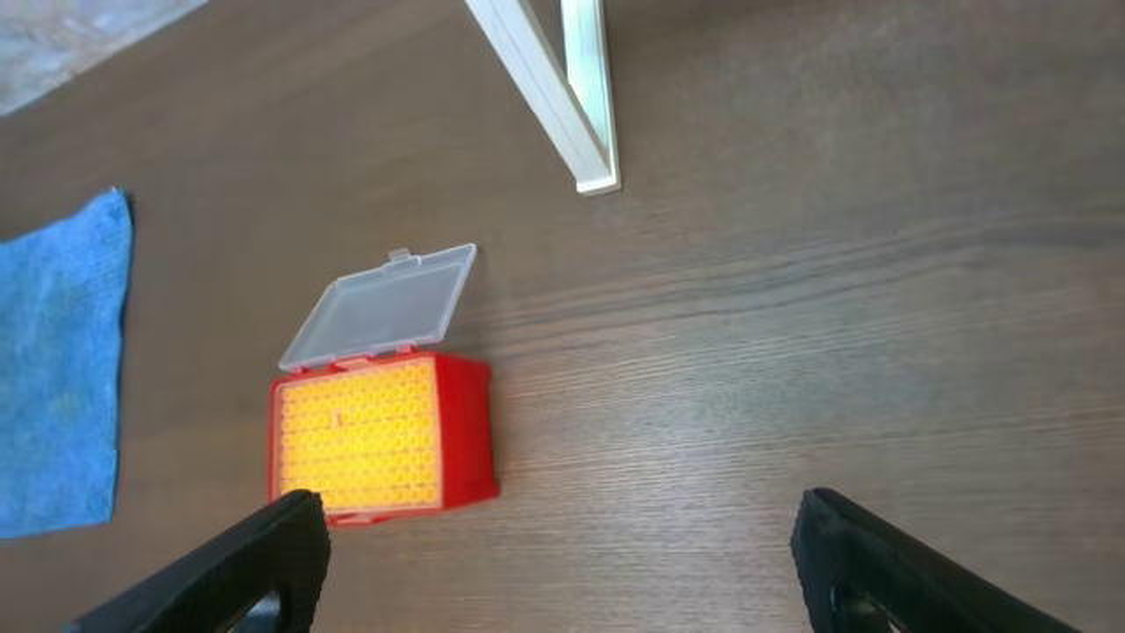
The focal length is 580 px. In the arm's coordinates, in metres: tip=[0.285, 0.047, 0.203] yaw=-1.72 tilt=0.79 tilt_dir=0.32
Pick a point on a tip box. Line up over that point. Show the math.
Tip box: at (380, 438)
Going straight down, the gripper lands at: (738, 457)
Offset right in the image: about -0.181 m
Offset up in the image: about 0.005 m
Image right, in the arm's axes = (cos(yaw), sin(yaw)) = (cos(-1.72), sin(-1.72)) = (-0.149, -0.989)
Image up, in the arm's axes = (-sin(yaw), cos(yaw)) = (0.989, -0.149)
Move = offset right * image right + offset up * image up = -0.181 * (-0.149, -0.989) + 0.005 * (0.989, -0.149) = (0.032, 0.178) m
New position = tip + move = (0.285, 0.047) + (0.032, 0.178) = (0.317, 0.225) m
Distance to move = sqrt(0.032^2 + 0.178^2) = 0.181 m
Lined up to begin with (within 0.02 m)? 0.181 >= 0.02, so no
